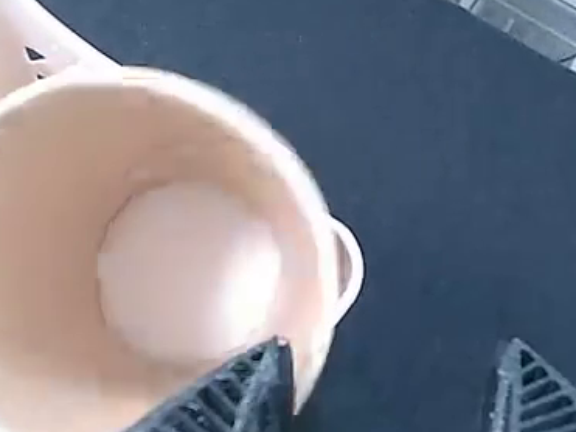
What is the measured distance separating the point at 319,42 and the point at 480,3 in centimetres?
95.4

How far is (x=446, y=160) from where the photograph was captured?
1.228 feet

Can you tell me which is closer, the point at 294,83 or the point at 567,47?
the point at 294,83

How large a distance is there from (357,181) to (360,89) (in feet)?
0.18

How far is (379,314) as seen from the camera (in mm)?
345

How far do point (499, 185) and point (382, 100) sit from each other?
7.8cm

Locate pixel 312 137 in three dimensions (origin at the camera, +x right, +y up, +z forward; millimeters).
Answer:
(13, 41, 374)

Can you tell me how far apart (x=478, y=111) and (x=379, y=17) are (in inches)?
3.04

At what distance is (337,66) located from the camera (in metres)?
0.39

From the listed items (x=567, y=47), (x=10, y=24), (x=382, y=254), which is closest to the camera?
(x=10, y=24)

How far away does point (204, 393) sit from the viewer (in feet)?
0.37

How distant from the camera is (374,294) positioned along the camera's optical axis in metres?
0.35

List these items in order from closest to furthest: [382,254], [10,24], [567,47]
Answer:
[10,24] < [382,254] < [567,47]

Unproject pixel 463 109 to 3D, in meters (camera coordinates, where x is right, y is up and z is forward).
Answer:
(0.097, 0.059, 0.385)

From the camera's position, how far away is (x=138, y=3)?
0.39 meters

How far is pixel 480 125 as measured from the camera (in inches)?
15.06

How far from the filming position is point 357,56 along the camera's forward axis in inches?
15.42

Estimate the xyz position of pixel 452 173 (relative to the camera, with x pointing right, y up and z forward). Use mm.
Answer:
(88, 23, 372)

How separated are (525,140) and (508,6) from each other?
96.3cm

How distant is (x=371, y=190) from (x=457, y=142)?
5.6cm

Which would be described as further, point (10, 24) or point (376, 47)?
point (376, 47)

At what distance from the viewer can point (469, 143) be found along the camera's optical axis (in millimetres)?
379
